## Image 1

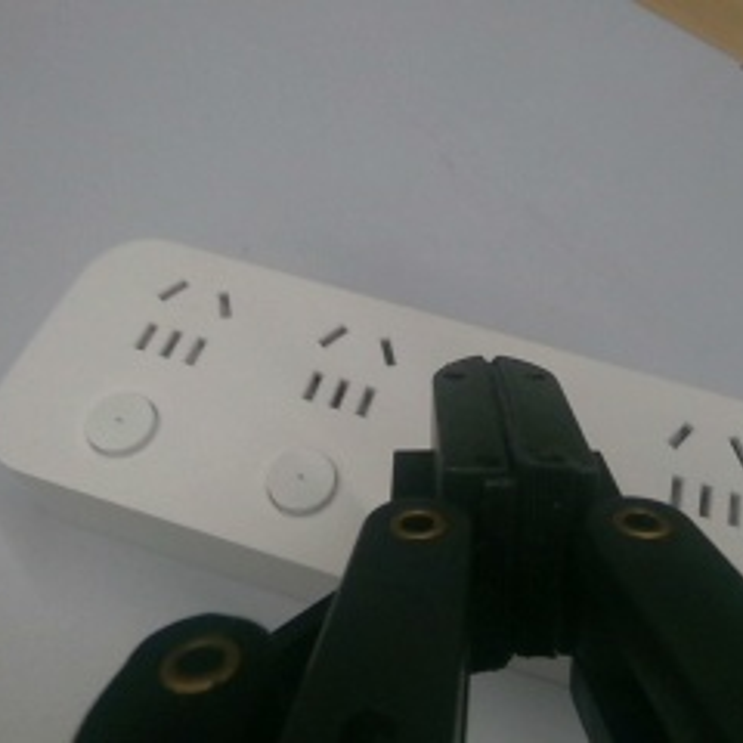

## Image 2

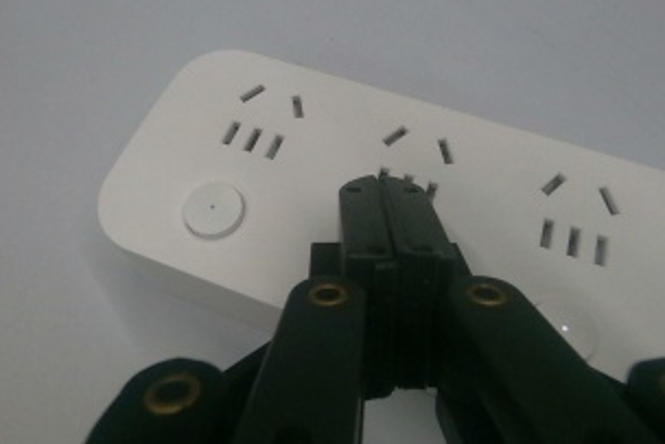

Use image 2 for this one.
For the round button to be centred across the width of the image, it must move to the right.
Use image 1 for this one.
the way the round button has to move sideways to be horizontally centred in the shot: right.
